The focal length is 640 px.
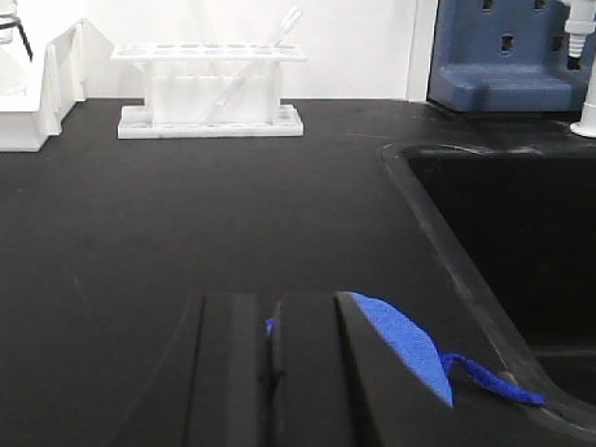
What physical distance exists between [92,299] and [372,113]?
51.1 cm

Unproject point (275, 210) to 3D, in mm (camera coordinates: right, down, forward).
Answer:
(-20, -12, 594)

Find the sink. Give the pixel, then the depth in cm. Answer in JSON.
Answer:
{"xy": [464, 255], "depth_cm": 53.3}

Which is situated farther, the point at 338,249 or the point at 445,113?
the point at 445,113

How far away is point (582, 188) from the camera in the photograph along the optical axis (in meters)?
0.77

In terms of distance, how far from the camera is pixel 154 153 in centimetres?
70.1

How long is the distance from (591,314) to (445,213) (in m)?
0.24

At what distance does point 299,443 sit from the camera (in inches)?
3.27

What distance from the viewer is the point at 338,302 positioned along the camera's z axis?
0.371ft

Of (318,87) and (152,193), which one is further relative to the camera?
(318,87)

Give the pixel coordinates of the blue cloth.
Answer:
(411, 350)

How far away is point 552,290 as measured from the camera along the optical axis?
82.5 cm

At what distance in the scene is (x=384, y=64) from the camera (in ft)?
2.97

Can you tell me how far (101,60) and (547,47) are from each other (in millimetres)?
612

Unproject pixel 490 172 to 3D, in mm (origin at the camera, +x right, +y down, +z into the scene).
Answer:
(220, -59, 750)

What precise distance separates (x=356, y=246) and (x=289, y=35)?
1.425ft

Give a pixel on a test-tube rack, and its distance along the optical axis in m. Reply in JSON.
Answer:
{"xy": [207, 88], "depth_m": 0.752}

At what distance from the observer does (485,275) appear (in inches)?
31.42

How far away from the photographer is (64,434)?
0.35m

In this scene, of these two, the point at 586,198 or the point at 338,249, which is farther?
the point at 586,198
